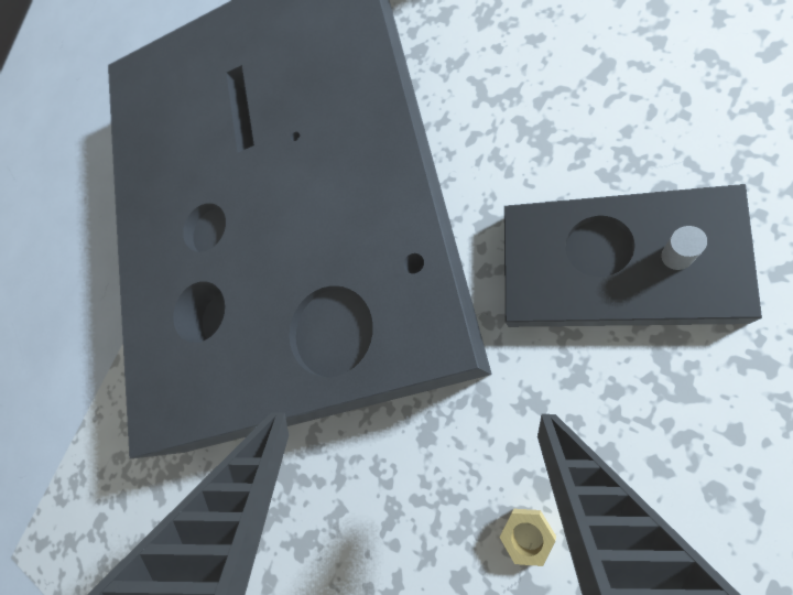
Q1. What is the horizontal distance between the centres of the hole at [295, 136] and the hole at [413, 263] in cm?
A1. Roughly 8 cm.

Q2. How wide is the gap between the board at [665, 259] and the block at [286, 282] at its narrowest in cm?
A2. Roughly 1 cm.

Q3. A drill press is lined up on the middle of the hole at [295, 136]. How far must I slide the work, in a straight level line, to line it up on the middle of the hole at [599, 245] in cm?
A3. Roughly 13 cm.

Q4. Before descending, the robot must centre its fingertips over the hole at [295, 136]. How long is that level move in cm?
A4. Roughly 13 cm.

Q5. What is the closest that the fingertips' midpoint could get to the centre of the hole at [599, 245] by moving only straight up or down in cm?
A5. Roughly 8 cm.

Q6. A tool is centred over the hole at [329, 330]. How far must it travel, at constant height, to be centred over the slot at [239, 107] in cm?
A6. Roughly 11 cm.

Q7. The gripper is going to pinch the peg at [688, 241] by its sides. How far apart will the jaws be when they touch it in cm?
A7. Roughly 1 cm.

